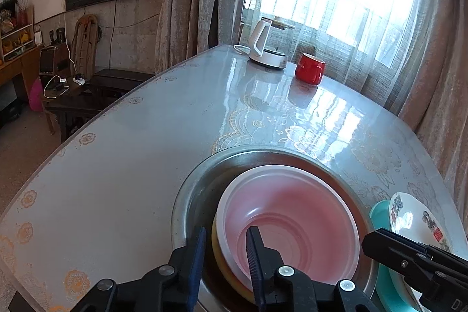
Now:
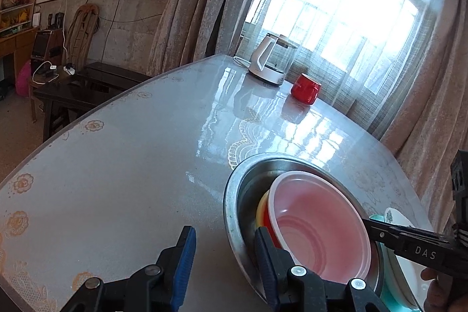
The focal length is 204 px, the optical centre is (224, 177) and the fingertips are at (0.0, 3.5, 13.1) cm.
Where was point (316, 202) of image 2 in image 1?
[300, 197]
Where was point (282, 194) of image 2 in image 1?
[254, 190]
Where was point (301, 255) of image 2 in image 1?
[285, 253]
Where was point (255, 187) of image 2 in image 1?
[223, 183]
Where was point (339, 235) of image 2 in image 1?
[326, 231]
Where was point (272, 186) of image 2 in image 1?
[232, 184]
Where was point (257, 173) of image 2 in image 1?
[227, 168]
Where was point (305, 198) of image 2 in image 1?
[287, 193]
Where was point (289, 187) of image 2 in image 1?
[263, 182]
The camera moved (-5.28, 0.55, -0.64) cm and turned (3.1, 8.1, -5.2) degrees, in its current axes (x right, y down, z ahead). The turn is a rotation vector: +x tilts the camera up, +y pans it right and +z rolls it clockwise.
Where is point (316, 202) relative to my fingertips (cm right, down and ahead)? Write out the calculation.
In image 1: (300, 197)
Lens distortion: too large to triangulate
Depth by eye ≈ 18.7 cm
Right of the camera ≈ 9.2 cm
Down from the camera ≈ 2.5 cm
Offset = (right, down, depth) − fingertips = (9.2, 2.5, 18.7) − (0.0, 3.5, 13.1) = (9.2, -1.0, 5.6) cm
Between the fingers? no
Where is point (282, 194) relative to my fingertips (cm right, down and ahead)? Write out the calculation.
In image 1: (254, 190)
Lens distortion: small
Without the rotation = (254, 190) rotated by (-3.1, -8.1, 5.2) degrees = (223, 202)
Disparity in x = 223 − 282 = -59 px
Pixels from centre = 223 − 224 = -1 px
Depth = (focal length × move right − pixels from centre × move ahead) / disparity = (204 × (-5.28) − (-1) × (-0.64)) / (-59) = (-1077.12 − 0.64) / (-59) = -1077.76 / (-59) = 18.3 cm
Right of the camera ≈ 5.4 cm
Down from the camera ≈ 1.5 cm
Offset = (right, down, depth) − fingertips = (5.4, 1.5, 18.3) − (0.0, 3.5, 13.1) = (5.4, -2.0, 5.2) cm
Between the fingers? no
